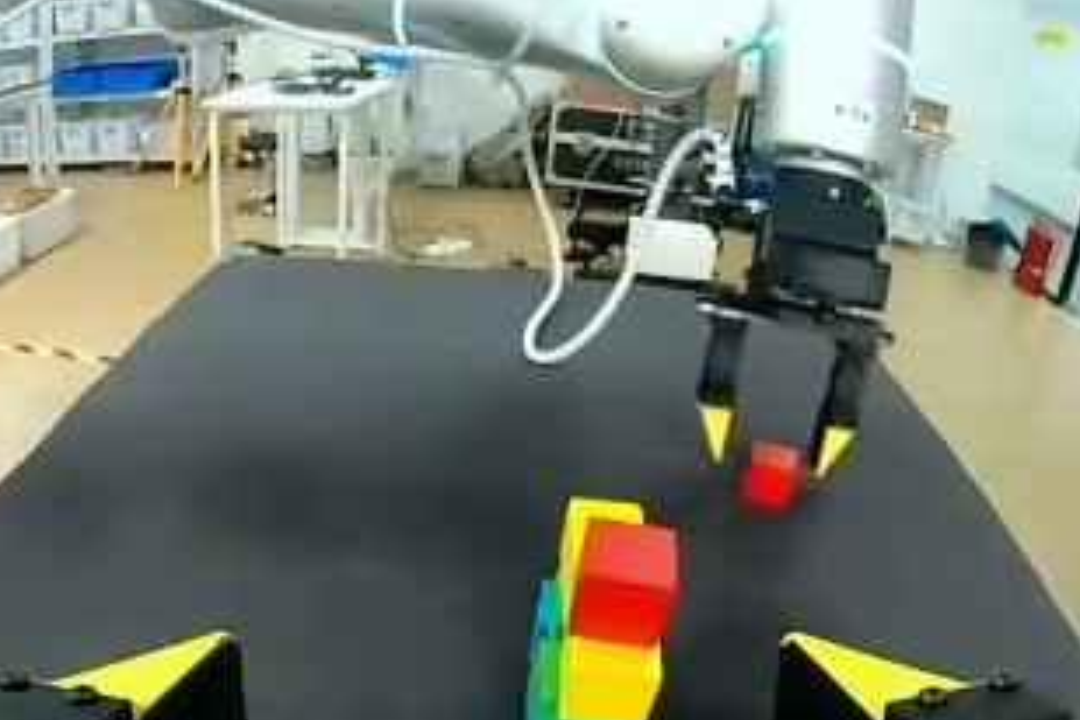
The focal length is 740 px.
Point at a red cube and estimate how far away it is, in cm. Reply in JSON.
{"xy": [627, 571], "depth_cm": 22.2}
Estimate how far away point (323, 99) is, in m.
2.15
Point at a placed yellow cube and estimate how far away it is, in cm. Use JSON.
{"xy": [609, 683], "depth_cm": 22.6}
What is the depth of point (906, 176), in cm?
426.0
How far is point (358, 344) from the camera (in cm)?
59.2
